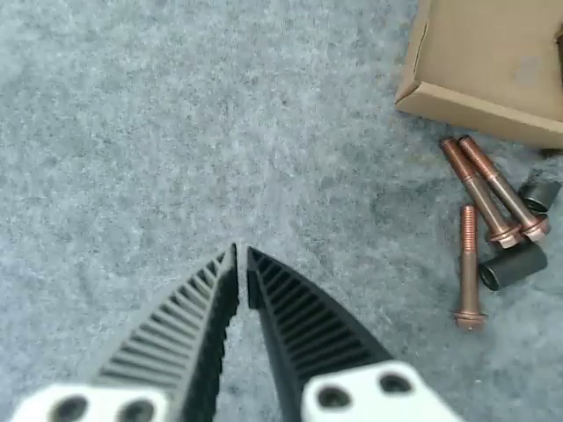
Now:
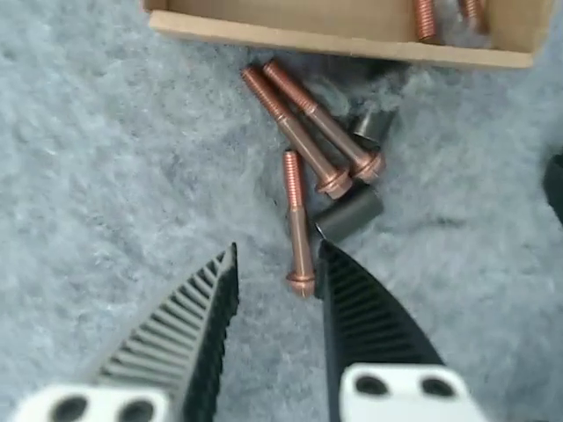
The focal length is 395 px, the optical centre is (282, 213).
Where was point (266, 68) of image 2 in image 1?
[463, 141]
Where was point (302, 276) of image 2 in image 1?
[467, 311]
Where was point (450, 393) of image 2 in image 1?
on the gripper
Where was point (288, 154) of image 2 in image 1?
[467, 207]
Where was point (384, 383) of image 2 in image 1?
on the gripper
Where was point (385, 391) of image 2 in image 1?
on the gripper
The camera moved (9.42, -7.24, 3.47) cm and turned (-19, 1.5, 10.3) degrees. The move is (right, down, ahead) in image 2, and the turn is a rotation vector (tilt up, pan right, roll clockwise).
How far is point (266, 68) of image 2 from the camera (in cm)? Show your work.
Match in image 1: (463, 141)
Lens distortion: small
With the camera's turn undone = (463, 141) rotated by (19, -1.5, -10.3) degrees = (445, -43)
Disparity in x = 445 - 266 = 179 px
Pixels from centre = 445 - 282 = 163 px
Depth = (focal length * move right - pixels from centre * move ahead) / disparity = (395 * 9.42 - 163 * 3.47) / 179 = (3720.9 - 565.61) / 179 = 3155.29 / 179 = 17.6 cm
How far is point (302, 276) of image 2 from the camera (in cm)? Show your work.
Match in image 1: (467, 311)
Lens distortion: small
With the camera's turn undone = (467, 311) rotated by (19, -1.5, -10.3) degrees = (455, 146)
Disparity in x = 455 - 302 = 153 px
Pixels from centre = 455 - 282 = 173 px
Depth = (focal length * move right - pixels from centre * move ahead) / disparity = (395 * 9.42 - 173 * 3.47) / 153 = (3720.9 - 600.31) / 153 = 3120.59 / 153 = 20.4 cm
